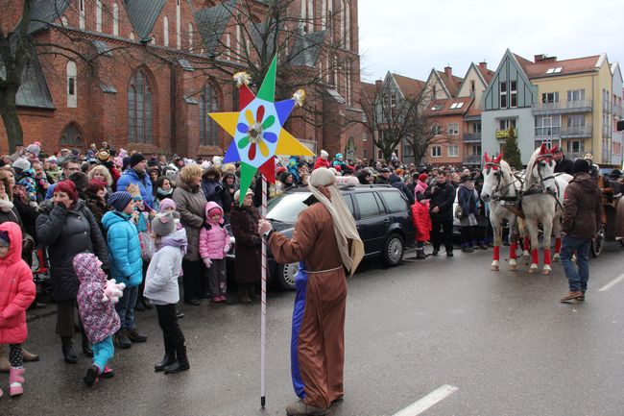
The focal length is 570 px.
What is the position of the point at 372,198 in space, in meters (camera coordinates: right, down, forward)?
(1.30, -0.21, 12.10)

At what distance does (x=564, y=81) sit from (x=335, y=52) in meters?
48.6

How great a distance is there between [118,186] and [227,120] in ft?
15.4

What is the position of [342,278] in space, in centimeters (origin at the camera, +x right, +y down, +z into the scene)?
(26, 61, 495)

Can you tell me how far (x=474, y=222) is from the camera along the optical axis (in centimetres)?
1477

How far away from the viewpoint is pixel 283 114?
512 cm

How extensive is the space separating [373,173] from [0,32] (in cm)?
1559

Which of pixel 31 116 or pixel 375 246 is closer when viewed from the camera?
pixel 375 246

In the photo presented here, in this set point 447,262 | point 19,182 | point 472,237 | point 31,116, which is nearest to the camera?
point 19,182

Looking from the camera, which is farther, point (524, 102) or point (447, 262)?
point (524, 102)

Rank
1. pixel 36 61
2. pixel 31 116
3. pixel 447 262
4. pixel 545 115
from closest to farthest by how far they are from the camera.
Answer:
pixel 447 262, pixel 36 61, pixel 31 116, pixel 545 115

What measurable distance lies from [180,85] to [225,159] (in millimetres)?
36607

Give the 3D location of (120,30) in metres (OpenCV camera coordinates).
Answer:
(-12.59, -11.68, 37.25)

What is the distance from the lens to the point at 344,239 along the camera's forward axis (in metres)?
4.84

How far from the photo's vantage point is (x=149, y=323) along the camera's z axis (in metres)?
7.92

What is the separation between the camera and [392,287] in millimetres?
10031

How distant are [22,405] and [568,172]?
42.9 feet

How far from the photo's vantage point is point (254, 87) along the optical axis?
26.2 m

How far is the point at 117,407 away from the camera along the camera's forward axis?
5020 mm

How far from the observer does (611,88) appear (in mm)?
70750

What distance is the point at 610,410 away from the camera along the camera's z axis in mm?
4762

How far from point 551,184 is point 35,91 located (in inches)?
1198

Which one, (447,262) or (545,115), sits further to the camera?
(545,115)
